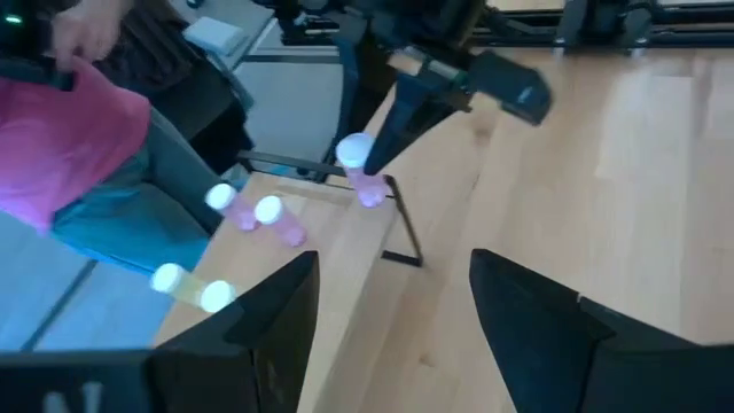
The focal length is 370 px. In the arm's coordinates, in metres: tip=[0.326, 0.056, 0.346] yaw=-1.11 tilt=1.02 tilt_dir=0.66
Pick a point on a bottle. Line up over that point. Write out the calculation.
Bottle: pixel (273, 213)
Going straight down, the gripper lands at: (478, 411)
Gap right in the image ≈ -0.144 m
Gap up in the image ≈ 0.140 m
Image right, in the arm's axes = (cos(yaw), sin(yaw)) = (cos(-1.11), sin(-1.11)) = (0.445, -0.896)
Image up, in the arm's axes = (-sin(yaw), cos(yaw)) = (0.896, 0.445)
Move = gap right · image right + gap up · image up = -0.144 · (0.445, -0.896) + 0.140 · (0.896, 0.445) = (0.061, 0.191) m
New position = tip + move = (0.326, 0.056) + (0.061, 0.191) = (0.387, 0.247) m
Length of the move = √(0.061² + 0.191²) = 0.201 m
Lined up before the move (within 0.02 m)? 0.201 ≥ 0.02, so no
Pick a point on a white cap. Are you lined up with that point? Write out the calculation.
White cap: pixel (356, 145)
Going straight down, the gripper lands at: (478, 411)
Gap right in the image ≈ -0.042 m
Gap up in the image ≈ 0.136 m
Image right, in the arm's axes = (cos(yaw), sin(yaw)) = (cos(-1.11), sin(-1.11)) = (0.445, -0.896)
Image up, in the arm's axes = (-sin(yaw), cos(yaw)) = (0.896, 0.445)
Move = gap right · image right + gap up · image up = -0.042 · (0.445, -0.896) + 0.136 · (0.896, 0.445) = (0.103, 0.098) m
New position = tip + move = (0.326, 0.056) + (0.103, 0.098) = (0.429, 0.154) m
Length of the move = √(0.103² + 0.098²) = 0.142 m
Lined up (within 0.02 m)? 0.142 ≥ 0.02, so no
